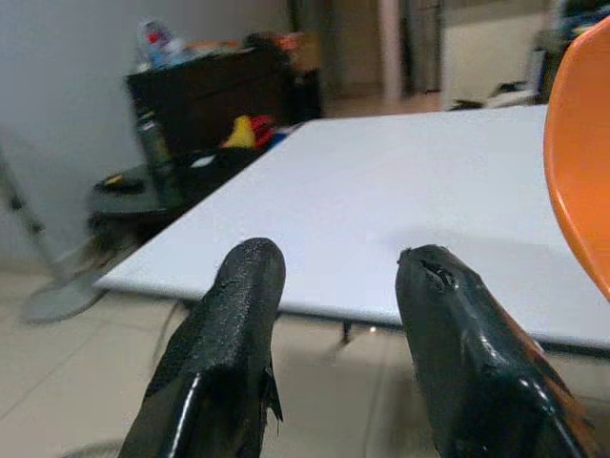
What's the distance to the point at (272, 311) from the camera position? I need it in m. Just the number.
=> 0.083
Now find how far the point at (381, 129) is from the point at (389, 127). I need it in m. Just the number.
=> 0.018
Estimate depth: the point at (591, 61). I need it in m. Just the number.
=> 0.198
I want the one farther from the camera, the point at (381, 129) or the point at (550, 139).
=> point at (381, 129)
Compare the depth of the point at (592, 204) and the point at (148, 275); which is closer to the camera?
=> point at (592, 204)
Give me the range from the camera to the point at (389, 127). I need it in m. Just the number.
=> 0.791
